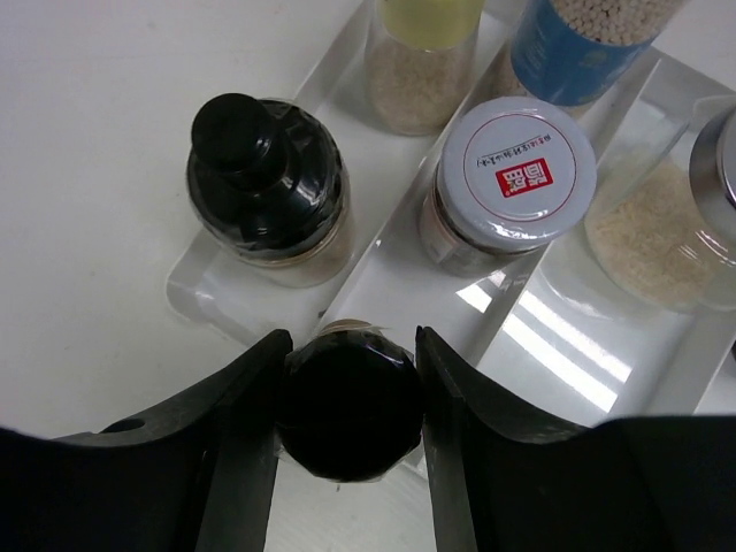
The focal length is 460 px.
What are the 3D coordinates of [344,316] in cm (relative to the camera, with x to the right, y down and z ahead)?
(-1.5, 2.2, 26.5)

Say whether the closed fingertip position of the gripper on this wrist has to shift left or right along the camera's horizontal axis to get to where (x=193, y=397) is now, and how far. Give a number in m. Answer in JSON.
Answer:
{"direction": "left", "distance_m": 0.030}

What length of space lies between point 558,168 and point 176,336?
0.221m

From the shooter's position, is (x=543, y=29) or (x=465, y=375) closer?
(x=465, y=375)

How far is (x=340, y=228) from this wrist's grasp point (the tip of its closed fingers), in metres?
0.060

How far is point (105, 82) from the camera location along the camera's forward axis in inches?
11.23

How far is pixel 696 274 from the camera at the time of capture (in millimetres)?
216

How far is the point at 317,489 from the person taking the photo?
25.4cm

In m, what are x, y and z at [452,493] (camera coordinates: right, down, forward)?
(0.015, 0.040, 0.083)

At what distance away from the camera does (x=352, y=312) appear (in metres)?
0.266

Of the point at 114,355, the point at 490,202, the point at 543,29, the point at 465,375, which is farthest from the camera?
the point at 114,355

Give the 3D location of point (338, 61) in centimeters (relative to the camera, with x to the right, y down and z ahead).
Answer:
(-2.0, -13.7, 28.5)

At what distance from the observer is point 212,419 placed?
79mm

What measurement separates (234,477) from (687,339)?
0.270 meters

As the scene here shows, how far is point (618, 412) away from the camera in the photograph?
0.257m

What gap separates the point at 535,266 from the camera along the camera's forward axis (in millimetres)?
244

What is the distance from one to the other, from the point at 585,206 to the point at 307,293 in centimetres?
15.6

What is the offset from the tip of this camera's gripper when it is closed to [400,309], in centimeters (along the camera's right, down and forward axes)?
(2.3, -0.1, 11.7)

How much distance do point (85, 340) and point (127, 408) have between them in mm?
47

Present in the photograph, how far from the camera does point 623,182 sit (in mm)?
229

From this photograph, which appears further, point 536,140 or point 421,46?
point 421,46

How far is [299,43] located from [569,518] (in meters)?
0.310

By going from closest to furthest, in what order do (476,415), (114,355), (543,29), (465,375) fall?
(476,415)
(465,375)
(543,29)
(114,355)

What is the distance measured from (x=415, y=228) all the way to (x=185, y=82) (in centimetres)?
17.3

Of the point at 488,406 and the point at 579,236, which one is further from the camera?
the point at 579,236

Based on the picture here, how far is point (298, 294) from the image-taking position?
0.267 m

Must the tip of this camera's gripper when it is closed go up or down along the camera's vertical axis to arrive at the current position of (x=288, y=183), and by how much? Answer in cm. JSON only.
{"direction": "up", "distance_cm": 5.2}
